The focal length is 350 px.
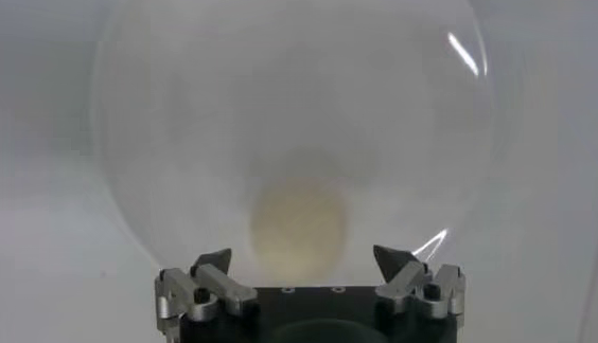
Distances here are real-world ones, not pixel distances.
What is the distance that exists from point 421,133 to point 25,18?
1.021 feet

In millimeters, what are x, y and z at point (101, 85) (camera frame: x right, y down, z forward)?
(-135, -59, 234)

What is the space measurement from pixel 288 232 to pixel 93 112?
0.174 m

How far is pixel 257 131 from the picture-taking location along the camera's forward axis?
27.8cm

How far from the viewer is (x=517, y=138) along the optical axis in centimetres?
34.6

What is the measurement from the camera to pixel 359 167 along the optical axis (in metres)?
0.305

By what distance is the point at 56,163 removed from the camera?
0.247m

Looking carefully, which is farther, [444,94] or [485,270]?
[485,270]

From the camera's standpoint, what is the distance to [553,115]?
1.158 feet

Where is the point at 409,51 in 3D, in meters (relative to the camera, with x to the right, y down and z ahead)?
(0.092, -0.100, 0.294)

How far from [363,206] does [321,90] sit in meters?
0.107

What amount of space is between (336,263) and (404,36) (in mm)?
202

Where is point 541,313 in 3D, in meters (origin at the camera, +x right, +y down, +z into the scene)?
(0.272, 0.160, 0.396)

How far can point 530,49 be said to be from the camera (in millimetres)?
334

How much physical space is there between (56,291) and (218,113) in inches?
7.32

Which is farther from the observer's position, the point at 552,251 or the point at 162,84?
the point at 552,251

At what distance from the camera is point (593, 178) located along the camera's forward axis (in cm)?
37.9

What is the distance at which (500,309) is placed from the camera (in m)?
0.380

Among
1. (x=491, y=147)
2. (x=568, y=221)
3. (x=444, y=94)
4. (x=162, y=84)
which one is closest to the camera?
(x=162, y=84)

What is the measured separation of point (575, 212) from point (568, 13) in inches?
8.02

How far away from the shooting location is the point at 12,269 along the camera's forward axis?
0.823 feet

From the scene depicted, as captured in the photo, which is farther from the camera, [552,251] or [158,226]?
[552,251]

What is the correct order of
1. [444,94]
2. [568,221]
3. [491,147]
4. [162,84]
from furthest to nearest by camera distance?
1. [568,221]
2. [491,147]
3. [444,94]
4. [162,84]
